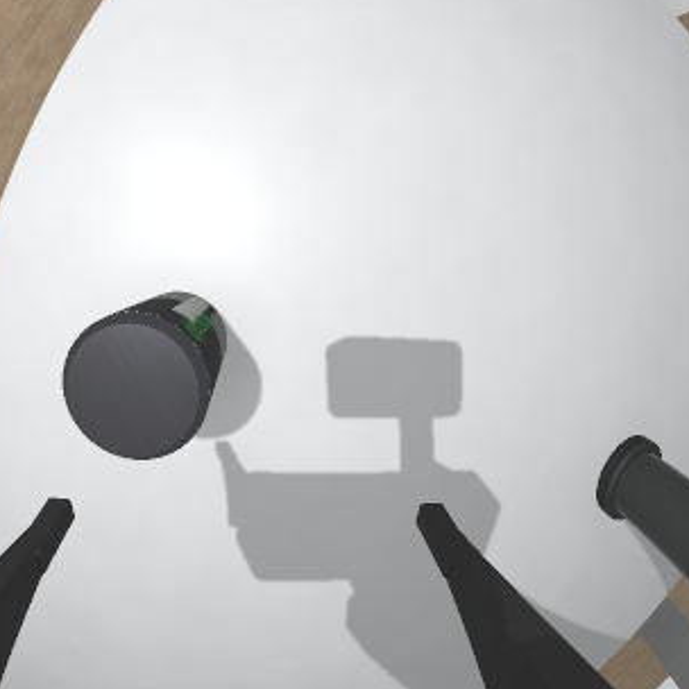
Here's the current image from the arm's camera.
[request] The can at pixel (146, 375) is less than 100 mm from camera, true?
[reply] nope
[request] how far apart point (463, 41) and the can at pixel (146, 375)
[reply] roughly 326 mm
[request] Does point (415, 549) appear closer to the camera than point (166, 14) in this picture?
[reply] nope
[request] Which one is more distant from the lens: point (257, 406) or point (477, 687)?
[reply] point (477, 687)
